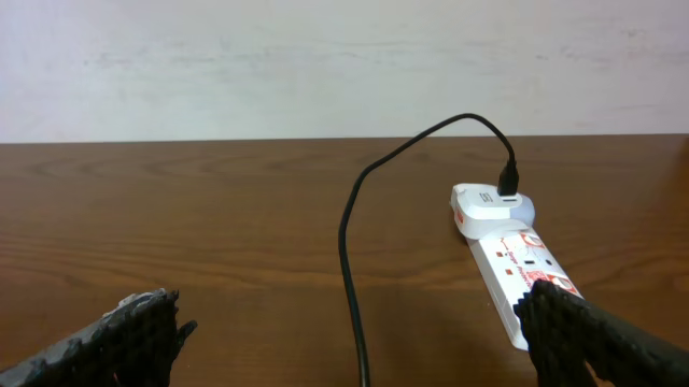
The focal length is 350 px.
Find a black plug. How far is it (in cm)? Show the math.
Position in the image: (508, 183)
Endpoints: (506, 195), (511, 160)
Apparent size = sqrt((511 - 506)^2 + (195 - 160)^2) = 35 px
True size: about 3.4 cm
Depth = focal length * true size / apparent size = 350 * 3.4 / 35 = 34.0 cm
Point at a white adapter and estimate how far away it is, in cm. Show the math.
Position in the image: (493, 216)
Endpoints: (481, 272), (542, 243)
Apparent size = sqrt((542 - 481)^2 + (272 - 243)^2) = 68 px
True size: about 6.5 cm
Depth = focal length * true size / apparent size = 350 * 6.5 / 68 = 33.5 cm
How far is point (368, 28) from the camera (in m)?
0.530
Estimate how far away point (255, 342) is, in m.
0.274
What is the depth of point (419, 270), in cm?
33.5
